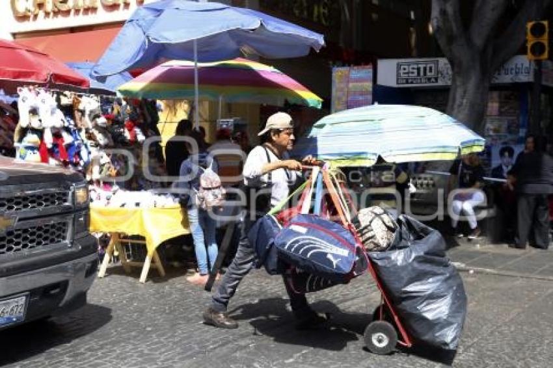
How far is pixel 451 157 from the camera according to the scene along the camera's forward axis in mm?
7387

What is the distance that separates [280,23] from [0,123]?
4130mm

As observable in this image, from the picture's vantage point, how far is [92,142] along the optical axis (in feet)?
27.3

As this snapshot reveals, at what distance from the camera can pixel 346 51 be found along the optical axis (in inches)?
663

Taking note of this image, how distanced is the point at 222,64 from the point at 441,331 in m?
5.57

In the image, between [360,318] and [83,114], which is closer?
[360,318]

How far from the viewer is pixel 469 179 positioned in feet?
32.3

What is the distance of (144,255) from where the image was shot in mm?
8148

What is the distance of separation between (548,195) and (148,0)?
26.3 feet

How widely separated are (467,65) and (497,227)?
2.94m

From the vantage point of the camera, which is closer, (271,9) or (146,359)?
(146,359)

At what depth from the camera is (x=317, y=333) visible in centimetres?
538

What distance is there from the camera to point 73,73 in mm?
8523

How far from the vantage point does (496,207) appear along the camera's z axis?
9.81 meters

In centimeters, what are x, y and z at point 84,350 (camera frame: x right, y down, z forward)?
(-147, 127, 495)

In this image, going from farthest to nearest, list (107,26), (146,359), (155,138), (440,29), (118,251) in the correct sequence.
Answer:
1. (107,26)
2. (440,29)
3. (155,138)
4. (118,251)
5. (146,359)

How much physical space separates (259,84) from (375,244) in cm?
494

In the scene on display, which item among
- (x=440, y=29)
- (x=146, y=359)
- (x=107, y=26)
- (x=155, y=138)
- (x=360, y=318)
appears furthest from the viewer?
(x=107, y=26)

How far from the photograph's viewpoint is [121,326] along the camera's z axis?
5582 mm

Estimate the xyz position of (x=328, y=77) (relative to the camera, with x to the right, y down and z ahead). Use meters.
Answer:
(1.34, -2.71, 16.55)

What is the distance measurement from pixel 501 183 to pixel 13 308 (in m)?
7.98

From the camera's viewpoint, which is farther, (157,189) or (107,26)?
(107,26)

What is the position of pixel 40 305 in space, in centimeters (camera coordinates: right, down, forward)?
(-164, 85, 450)
